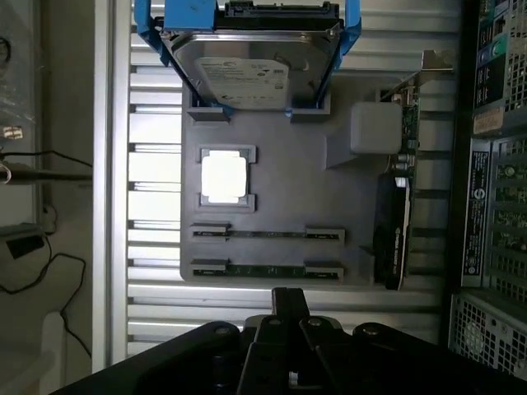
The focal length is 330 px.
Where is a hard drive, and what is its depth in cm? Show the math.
Position in the image: (245, 57)
Edge pixels: (161, 55), (343, 55)
Size in the image = 343 − 161 = 182 px
Real size ≈ 11.0 cm
Depth = focal length × real size / size in the image = 330 × 11.0 / 182 = 19.9 cm
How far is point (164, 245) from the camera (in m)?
0.337
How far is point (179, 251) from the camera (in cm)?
33.4
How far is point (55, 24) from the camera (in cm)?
114.2
